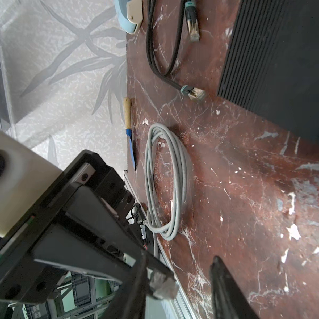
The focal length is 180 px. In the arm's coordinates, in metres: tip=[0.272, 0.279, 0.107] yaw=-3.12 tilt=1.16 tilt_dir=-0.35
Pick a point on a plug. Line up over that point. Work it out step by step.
Plug: pixel (163, 284)
Going straight down, the gripper lands at: (290, 224)
Gap right in the image ≈ -0.006 m
Gap up in the image ≈ -0.015 m
Image right, in the arm's axes = (cos(yaw), sin(yaw)) = (cos(-3.12), sin(-3.12)) = (-1.000, -0.022)
Image up, in the arm's axes = (-sin(yaw), cos(yaw)) = (0.022, -1.000)
Move = gap right × image right + gap up × image up = -0.006 × (-1.000, -0.022) + (-0.015) × (0.022, -1.000) = (0.006, 0.015) m
New position = tip + move = (0.272, 0.279) + (0.006, 0.015) = (0.278, 0.294) m
Distance to move = √(0.006² + 0.015²) = 0.016 m
Lined up to begin with (within 0.02 m)? 0.016 < 0.02, so yes
